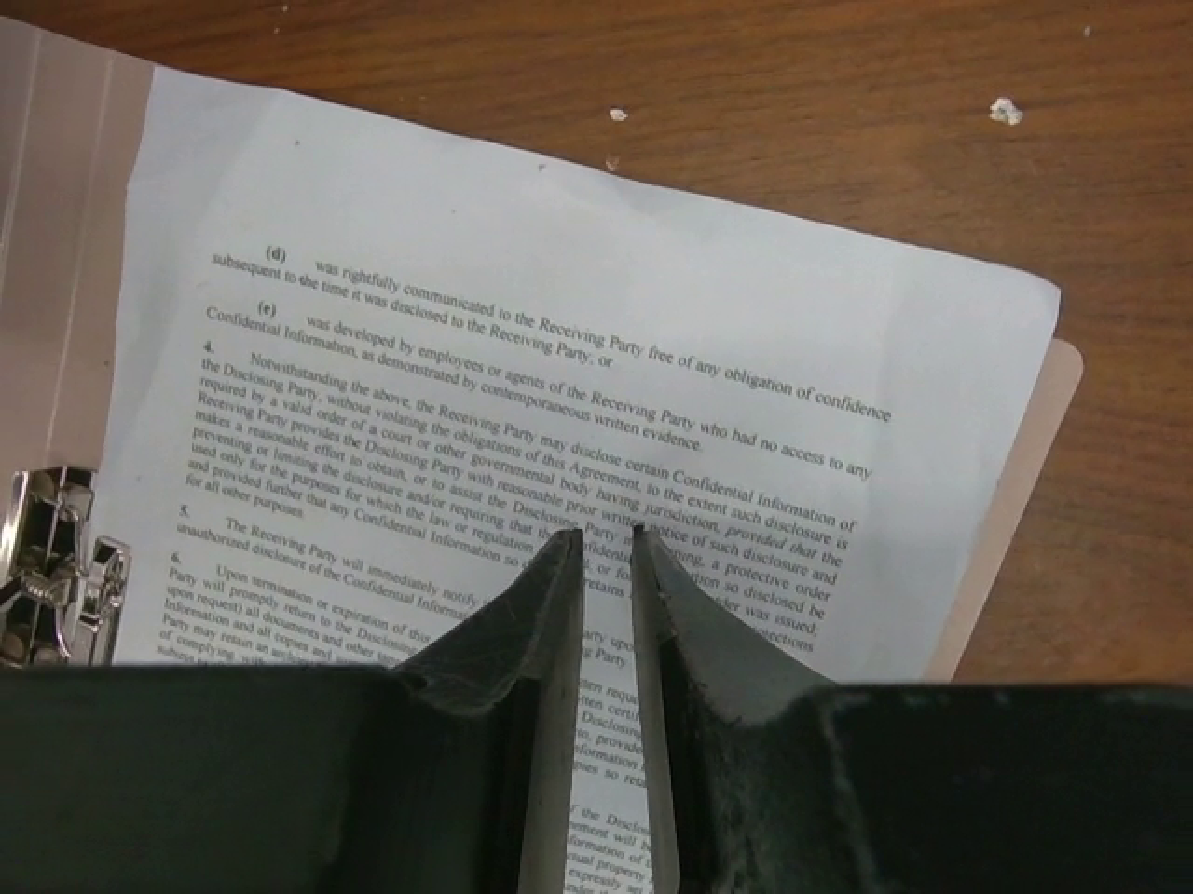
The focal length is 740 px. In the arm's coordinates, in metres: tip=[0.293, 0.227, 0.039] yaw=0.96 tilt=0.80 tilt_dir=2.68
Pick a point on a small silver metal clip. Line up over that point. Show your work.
Small silver metal clip: pixel (64, 591)
Going straight down, the gripper lands at: (619, 527)
Gap right in the picture ≈ -0.147 m
Gap up in the picture ≈ -0.021 m
Picture right, in the arm's axes = (cos(yaw), sin(yaw)) = (cos(0.96), sin(0.96)) = (0.574, 0.819)
Picture up, in the arm's axes = (-sin(yaw), cos(yaw)) = (-0.819, 0.574)
Move = gap right × picture right + gap up × picture up = -0.147 × (0.574, 0.819) + (-0.021) × (-0.819, 0.574) = (-0.067, -0.132) m
Goal = tip + move = (0.293, 0.227) + (-0.067, -0.132) = (0.226, 0.095) m
Distance to move = √((-0.067)² + (-0.132)²) = 0.148 m
Lined up already (within 0.02 m)? 0.148 ≥ 0.02, so no
